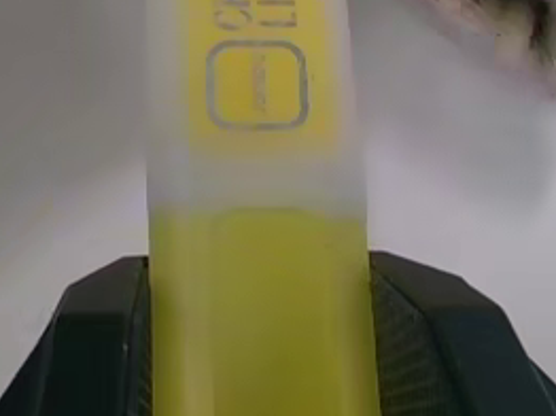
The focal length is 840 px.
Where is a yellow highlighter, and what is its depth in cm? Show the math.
Position in the image: (253, 15)
Opposite edges: (150, 122), (352, 120)
Apparent size = sqrt((352 - 150)**2 + (122 - 120)**2) = 202 px
True size ~ 2.3 cm
Depth = focal length * true size / apparent size = 840 * 2.3 / 202 = 9.6 cm
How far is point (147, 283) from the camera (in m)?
0.090
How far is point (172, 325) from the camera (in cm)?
8.8
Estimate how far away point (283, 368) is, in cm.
8.6
